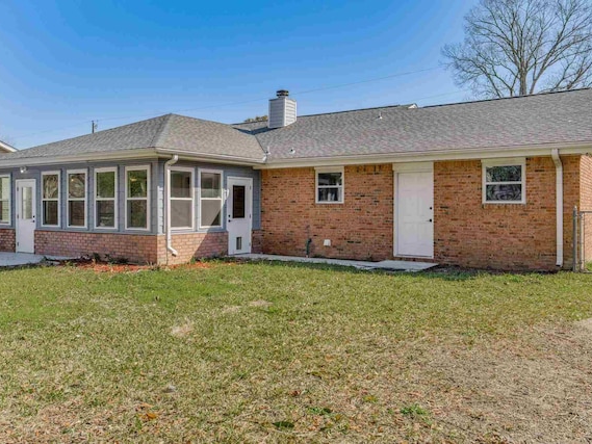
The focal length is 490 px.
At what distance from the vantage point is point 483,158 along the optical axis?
1071 centimetres

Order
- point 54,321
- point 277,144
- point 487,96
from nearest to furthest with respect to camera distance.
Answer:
point 54,321 → point 277,144 → point 487,96

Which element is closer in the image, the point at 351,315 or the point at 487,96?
the point at 351,315

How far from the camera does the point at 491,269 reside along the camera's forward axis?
1063 centimetres

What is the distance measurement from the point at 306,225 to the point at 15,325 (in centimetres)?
844

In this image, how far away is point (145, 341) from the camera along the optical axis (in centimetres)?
525

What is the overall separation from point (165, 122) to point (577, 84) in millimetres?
23927

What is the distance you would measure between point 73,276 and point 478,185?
28.9ft

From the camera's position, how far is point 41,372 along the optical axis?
4327 mm

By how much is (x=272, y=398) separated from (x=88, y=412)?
4.37ft

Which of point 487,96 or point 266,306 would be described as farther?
point 487,96

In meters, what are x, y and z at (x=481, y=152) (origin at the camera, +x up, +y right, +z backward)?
(1.51, 4.01, -10.50)

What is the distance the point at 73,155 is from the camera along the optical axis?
40.0 ft

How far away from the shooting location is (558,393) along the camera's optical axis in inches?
152

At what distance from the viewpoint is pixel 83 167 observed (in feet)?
41.4

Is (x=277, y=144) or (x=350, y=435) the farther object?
(x=277, y=144)

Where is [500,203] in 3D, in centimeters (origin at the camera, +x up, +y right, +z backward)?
(41, 451, -1066)

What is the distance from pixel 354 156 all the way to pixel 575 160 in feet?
15.9

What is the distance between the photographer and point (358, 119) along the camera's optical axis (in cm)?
1554

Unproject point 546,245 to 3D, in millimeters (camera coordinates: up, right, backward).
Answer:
(-502, 5262, -10140)

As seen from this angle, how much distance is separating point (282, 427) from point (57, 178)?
12.0 metres

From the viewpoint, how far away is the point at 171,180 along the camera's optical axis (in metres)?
11.6

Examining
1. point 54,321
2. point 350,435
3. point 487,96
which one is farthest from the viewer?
point 487,96
